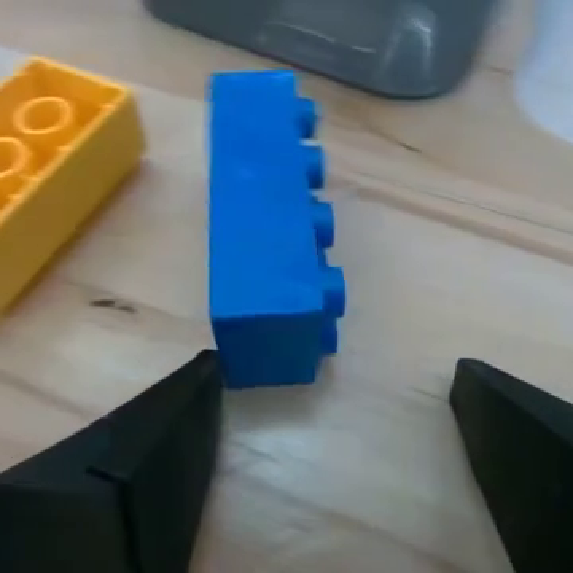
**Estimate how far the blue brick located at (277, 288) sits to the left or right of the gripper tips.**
left 0.5 in

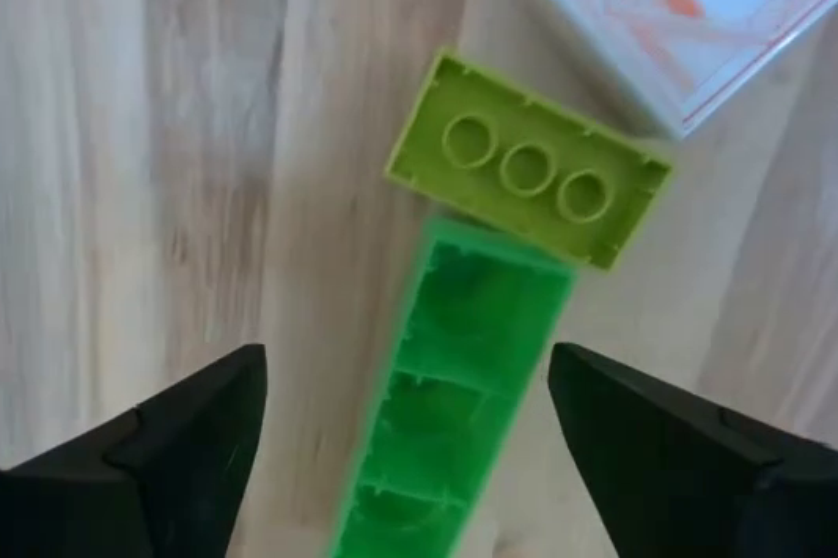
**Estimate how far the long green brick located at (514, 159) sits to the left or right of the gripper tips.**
right 1.0 in

